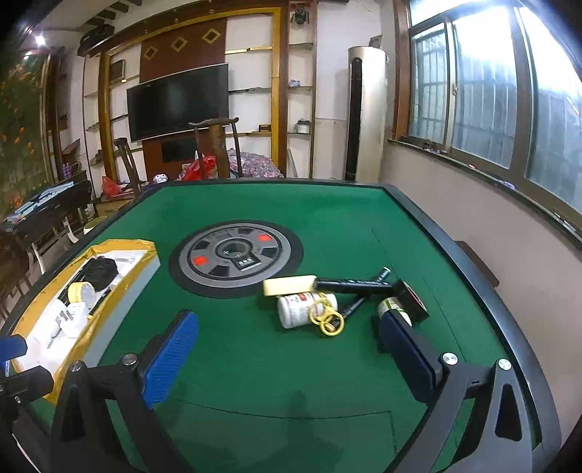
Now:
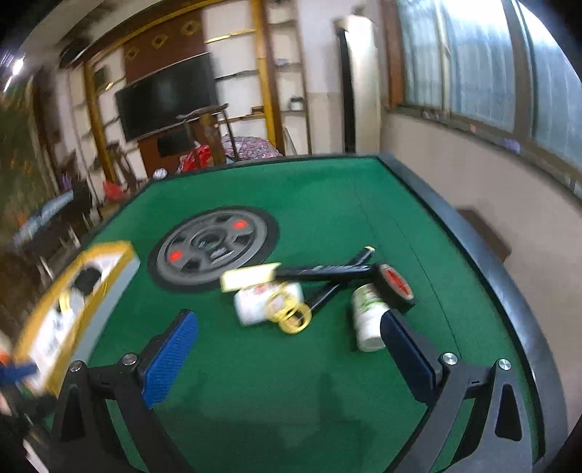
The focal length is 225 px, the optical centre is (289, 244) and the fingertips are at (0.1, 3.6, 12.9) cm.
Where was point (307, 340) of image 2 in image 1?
[342, 343]
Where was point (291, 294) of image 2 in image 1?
[329, 303]
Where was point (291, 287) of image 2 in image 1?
[329, 297]
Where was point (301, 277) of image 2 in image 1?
[334, 289]
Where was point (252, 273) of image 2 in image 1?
[293, 282]
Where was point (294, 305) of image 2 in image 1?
[331, 312]
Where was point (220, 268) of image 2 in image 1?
[250, 276]
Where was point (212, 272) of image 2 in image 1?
[242, 279]
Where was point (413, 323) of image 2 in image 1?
[424, 331]
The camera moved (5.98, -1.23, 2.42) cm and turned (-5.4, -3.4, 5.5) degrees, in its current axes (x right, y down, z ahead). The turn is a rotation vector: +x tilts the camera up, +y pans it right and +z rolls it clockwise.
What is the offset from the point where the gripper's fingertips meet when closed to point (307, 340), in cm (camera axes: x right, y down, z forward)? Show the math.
Same point in image 1: (342, 343)
Lens distortion: too large to triangulate
Estimated depth ~ 20.0 cm
Right of the camera ~ 1.7 cm
Down from the camera ~ 9.1 cm
From the fingertips = (right, down, depth) - fingertips = (1.7, 9.1, 20.0) - (0.1, 3.6, 12.9) = (1.6, 5.5, 7.1) cm
Between the fingers? no
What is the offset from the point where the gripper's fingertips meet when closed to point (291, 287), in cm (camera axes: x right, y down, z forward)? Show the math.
Same point in image 1: (329, 297)
Lens distortion: small
Without the rotation = (329, 297) rotated by (5.4, 3.4, -5.5) degrees = (346, 271)
Shift in x = 346 - 291 = 55 px
Pixels from centre = 346 - 289 = 57 px
Depth = (focal length * move right - pixels from centre * move ahead) / shift = (225 * 5.98 - 57 * 2.42) / 55 = (1345.5 - 137.94) / 55 = 1207.56 / 55 = 22.0 cm
Right of the camera = (x - centre x) * depth / focal length = (291 - 289) * 22.0 / 225 = 0.2 cm
Down from the camera = (y - centre y) * depth / focal length = (287 - 244) * 22.0 / 225 = 4.2 cm
From the fingertips = (right, down, depth) - fingertips = (0.2, 4.2, 22.0) - (0.1, 3.6, 12.9) = (0.1, 0.6, 9.1) cm
Between the fingers? no
